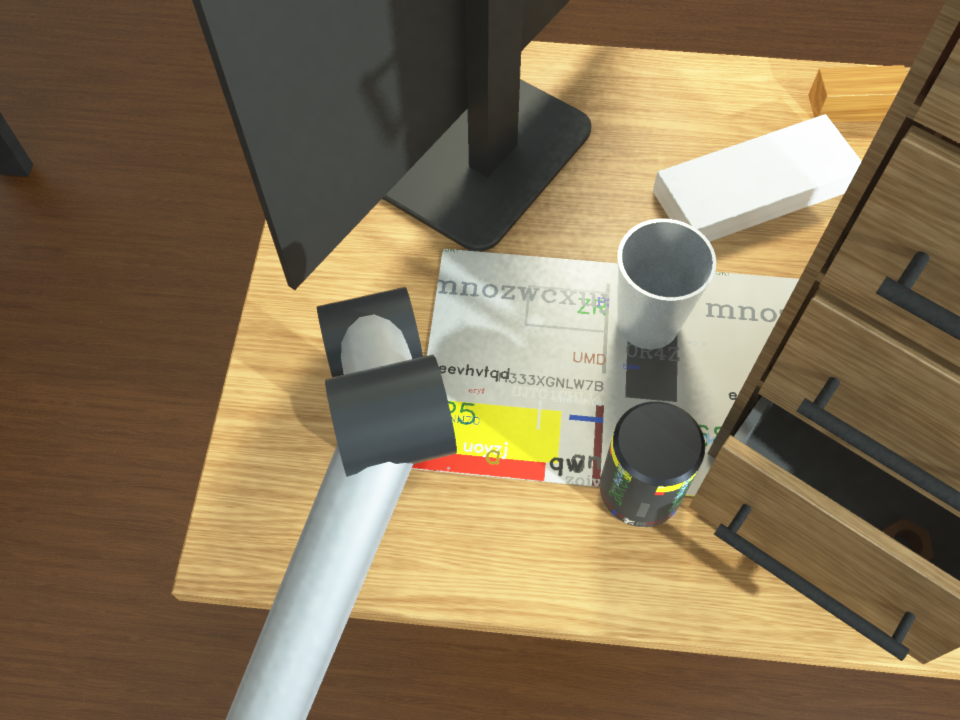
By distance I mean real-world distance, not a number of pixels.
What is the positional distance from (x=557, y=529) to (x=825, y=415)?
0.947 feet

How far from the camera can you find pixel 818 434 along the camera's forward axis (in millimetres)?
881

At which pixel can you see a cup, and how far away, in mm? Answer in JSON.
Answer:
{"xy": [663, 273], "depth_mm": 928}

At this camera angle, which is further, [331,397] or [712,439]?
[712,439]

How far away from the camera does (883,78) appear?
1048 mm

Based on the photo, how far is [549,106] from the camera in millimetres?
1073

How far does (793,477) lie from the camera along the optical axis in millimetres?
717

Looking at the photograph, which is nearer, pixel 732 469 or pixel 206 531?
pixel 732 469

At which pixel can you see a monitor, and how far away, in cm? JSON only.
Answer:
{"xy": [381, 108], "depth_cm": 81.8}

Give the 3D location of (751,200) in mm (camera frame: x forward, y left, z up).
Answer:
(982, -276, 162)

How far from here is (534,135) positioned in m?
1.054

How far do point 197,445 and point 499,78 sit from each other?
4.007 feet

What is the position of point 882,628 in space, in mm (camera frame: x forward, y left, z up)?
(785, -327, -218)

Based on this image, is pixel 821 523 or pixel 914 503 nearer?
pixel 821 523

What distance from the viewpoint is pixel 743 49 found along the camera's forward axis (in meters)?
2.395

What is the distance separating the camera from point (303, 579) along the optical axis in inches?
23.57

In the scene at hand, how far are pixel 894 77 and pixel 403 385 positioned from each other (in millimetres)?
754

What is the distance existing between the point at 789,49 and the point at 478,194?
168.6 cm

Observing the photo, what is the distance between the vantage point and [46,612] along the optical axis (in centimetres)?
175.2
